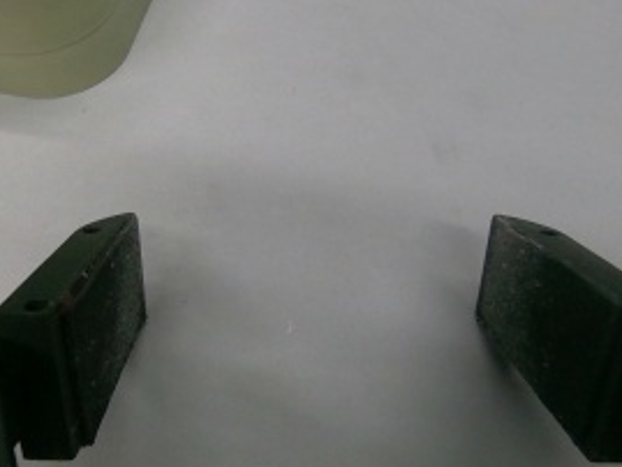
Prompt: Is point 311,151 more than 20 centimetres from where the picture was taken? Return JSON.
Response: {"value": false}

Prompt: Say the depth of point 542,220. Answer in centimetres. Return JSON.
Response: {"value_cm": 12.1}

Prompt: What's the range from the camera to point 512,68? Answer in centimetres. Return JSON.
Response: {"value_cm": 14.3}

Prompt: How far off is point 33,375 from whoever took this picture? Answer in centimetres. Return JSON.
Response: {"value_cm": 6.0}

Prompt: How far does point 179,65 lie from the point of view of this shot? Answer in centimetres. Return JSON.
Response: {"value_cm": 13.3}

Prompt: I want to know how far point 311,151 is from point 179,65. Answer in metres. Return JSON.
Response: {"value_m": 0.045}

